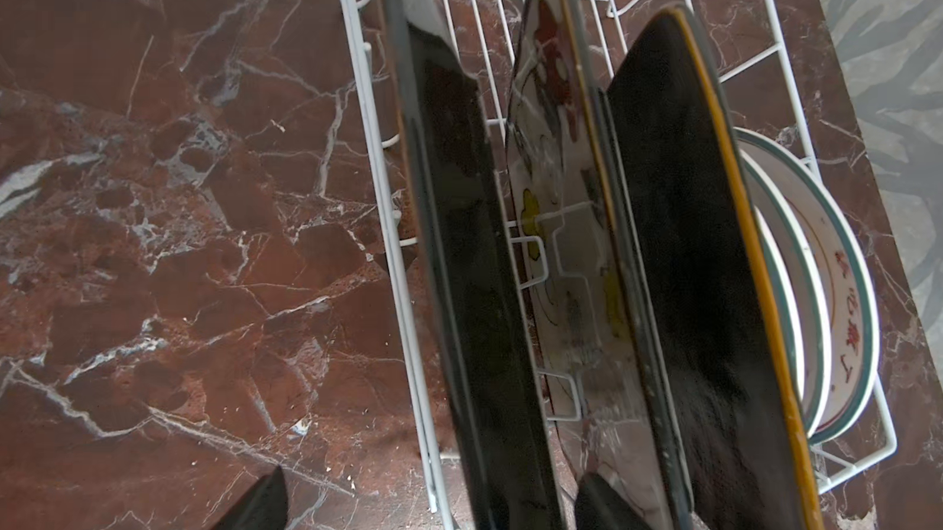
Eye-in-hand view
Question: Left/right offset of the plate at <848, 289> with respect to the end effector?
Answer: 21.1 centimeters right or so.

